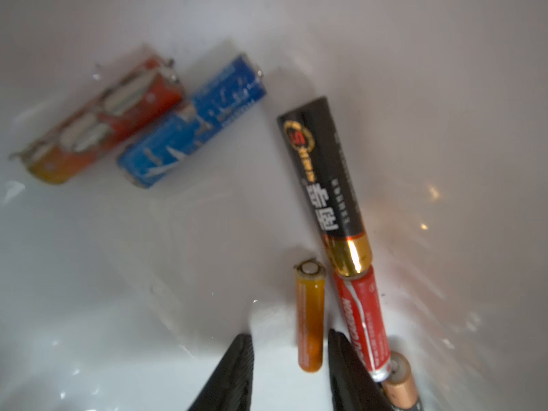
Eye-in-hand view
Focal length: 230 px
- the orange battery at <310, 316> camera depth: 8.6cm.
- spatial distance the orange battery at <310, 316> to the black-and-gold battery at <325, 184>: 4.9cm.
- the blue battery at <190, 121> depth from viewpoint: 6.2cm.
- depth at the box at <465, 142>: 7.0cm.
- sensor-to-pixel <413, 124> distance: 6.8cm.
